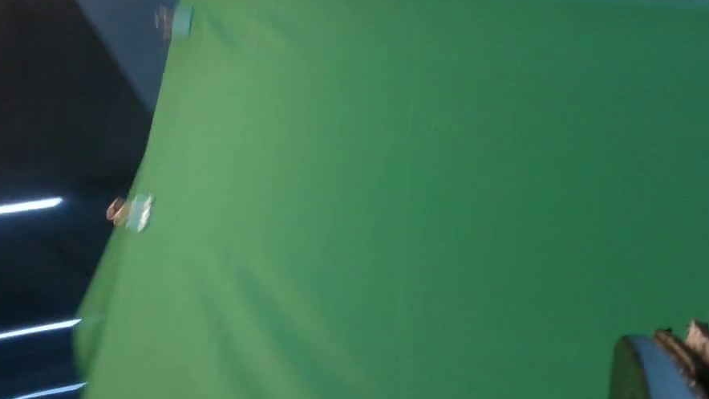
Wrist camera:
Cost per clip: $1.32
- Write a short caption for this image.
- A green sheet seen at a tilt beside a dark area with bright strips.
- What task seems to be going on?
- Unclear; no handling is visible
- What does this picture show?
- A large green sheet fills most of the view, with small clip-like items along its left edge, bright strips of light in a dark area at left, and a blurry object in the lower right corner.
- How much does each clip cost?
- $1.32 per clip
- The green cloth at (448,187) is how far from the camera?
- 48.4 centimeters.
